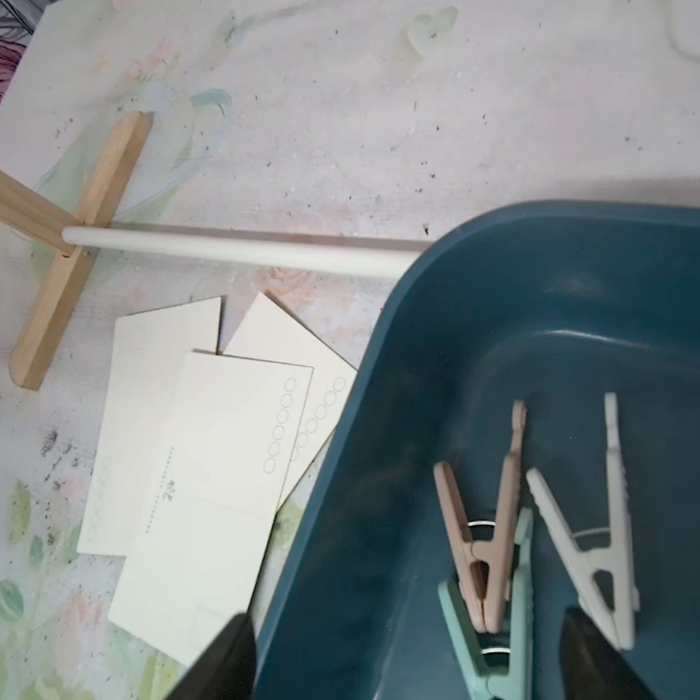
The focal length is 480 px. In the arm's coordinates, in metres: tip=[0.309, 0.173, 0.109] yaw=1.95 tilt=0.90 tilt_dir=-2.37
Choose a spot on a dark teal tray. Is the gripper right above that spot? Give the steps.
Dark teal tray: at (693, 247)
Spot straight below the gripper: (516, 593)
Gap right in the picture ≈ 0.068 m
Gap up in the picture ≈ 0.089 m
Picture right, in the arm's axes = (cos(yaw), sin(yaw)) = (cos(1.95), sin(1.95)) = (-0.370, 0.929)
Picture up, in the arm's axes = (-sin(yaw), cos(yaw)) = (-0.929, -0.370)
Move = gap right * picture right + gap up * picture up = 0.068 * (-0.370, 0.929) + 0.089 * (-0.929, -0.370) = (-0.108, 0.030) m
New position = tip + move = (0.309, 0.173) + (-0.108, 0.030) = (0.201, 0.203) m
Length of the move = sqrt((-0.108)^2 + 0.030^2) = 0.112 m
Lined up (within 0.02 m)? 0.112 >= 0.02, so no
